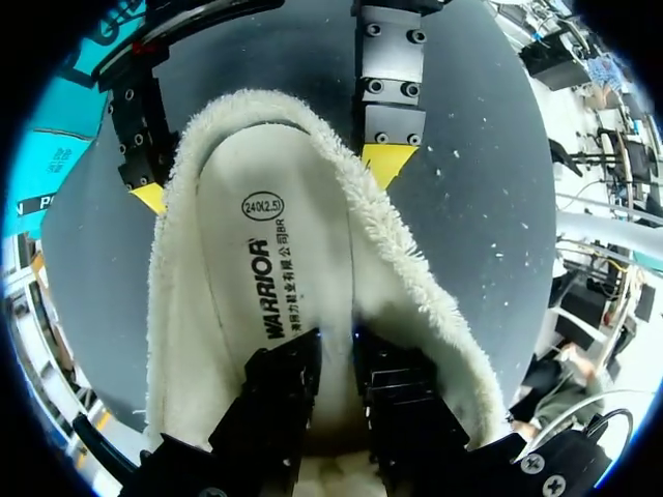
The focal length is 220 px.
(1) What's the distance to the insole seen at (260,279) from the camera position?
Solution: The camera is 90 mm from the insole seen at (260,279).
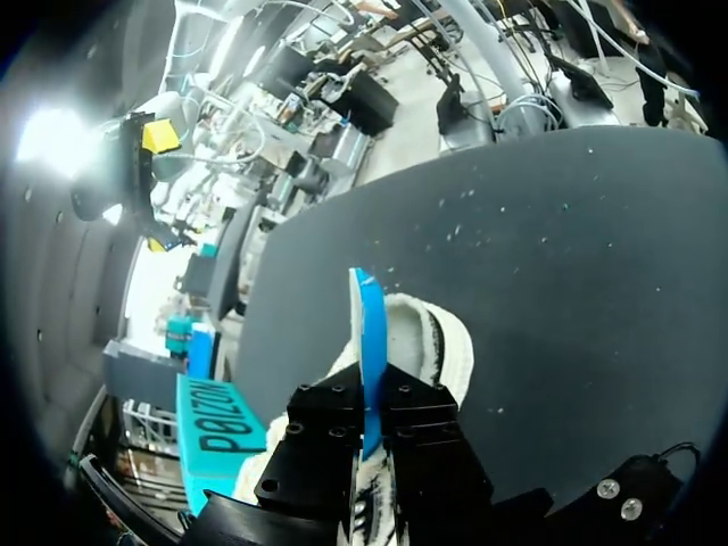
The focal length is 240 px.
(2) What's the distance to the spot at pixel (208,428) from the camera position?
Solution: The camera is 251 mm from the spot at pixel (208,428).
